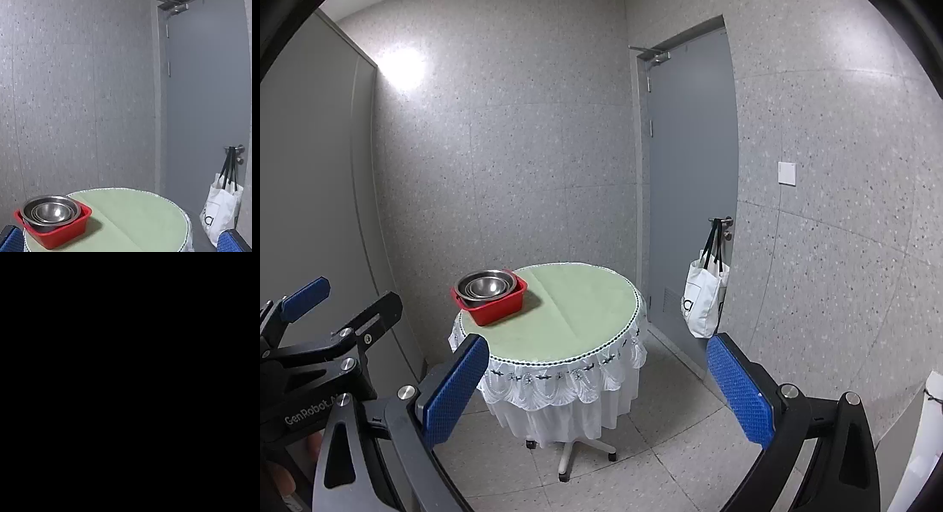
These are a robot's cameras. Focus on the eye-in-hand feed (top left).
more distant: the point at (211,128) or the point at (175,138): The point at (175,138)
camera range to the point at (126,19): 1.84 m
straight-line distance the point at (86,229) to the point at (12,11): 1.53 m
depth at the point at (95,158): 1.85 m
distance to the point at (12,11) minus distance to the point at (86,229): 0.76 m
estimated 3D distance, the point at (53,101) to the point at (175,138): 1.06 m
distance from camera to the point at (53,101): 1.63 m
